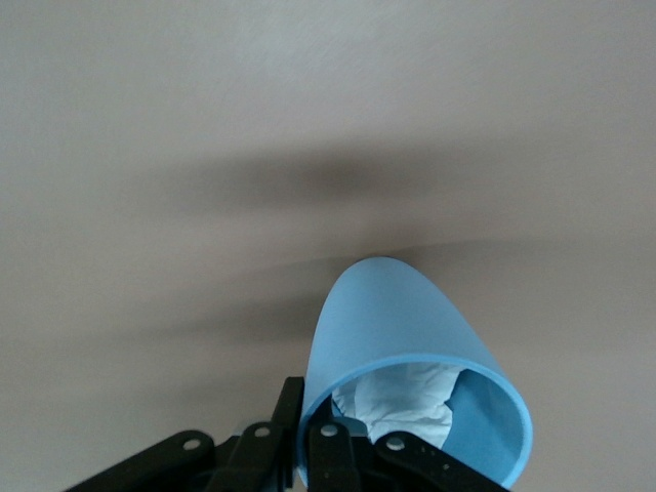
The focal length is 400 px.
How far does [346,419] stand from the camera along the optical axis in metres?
0.14

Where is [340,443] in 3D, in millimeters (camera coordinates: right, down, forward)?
(3, 54, 112)

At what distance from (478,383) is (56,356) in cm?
26.0

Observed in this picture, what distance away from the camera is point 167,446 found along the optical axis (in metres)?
0.11

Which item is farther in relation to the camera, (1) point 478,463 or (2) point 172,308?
(2) point 172,308

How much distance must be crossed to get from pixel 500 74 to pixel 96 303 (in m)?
0.27

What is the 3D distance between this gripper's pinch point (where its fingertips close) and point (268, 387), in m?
0.11

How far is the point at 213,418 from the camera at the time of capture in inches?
10.99

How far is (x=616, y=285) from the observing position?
0.24 meters

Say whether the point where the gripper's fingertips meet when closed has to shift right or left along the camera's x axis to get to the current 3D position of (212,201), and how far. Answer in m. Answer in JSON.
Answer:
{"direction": "left", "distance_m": 0.056}

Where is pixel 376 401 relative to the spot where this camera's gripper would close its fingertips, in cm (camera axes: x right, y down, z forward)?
(3.1, 0.5, 1.2)

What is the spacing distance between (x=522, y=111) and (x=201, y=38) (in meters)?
0.17

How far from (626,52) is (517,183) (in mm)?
78

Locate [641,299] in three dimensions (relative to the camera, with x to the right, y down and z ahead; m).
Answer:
(0.193, 0.031, 0.245)

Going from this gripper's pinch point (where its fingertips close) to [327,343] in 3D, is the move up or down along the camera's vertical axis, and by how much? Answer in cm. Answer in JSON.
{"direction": "up", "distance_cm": 2.7}

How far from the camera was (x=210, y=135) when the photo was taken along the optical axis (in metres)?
0.21

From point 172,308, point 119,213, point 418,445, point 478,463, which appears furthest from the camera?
point 172,308

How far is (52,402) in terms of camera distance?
27.3 cm

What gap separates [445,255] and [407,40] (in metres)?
0.12

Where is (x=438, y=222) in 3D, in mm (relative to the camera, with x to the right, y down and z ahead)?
(61, -16, 227)

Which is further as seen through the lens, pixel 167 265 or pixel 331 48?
pixel 167 265

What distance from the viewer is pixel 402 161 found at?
0.21 m

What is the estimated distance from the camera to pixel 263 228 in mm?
227

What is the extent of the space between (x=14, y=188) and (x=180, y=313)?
0.373 ft

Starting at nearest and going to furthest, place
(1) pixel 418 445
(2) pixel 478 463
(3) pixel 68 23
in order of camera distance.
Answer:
1. (1) pixel 418 445
2. (2) pixel 478 463
3. (3) pixel 68 23

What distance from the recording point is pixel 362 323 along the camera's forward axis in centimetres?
14.6
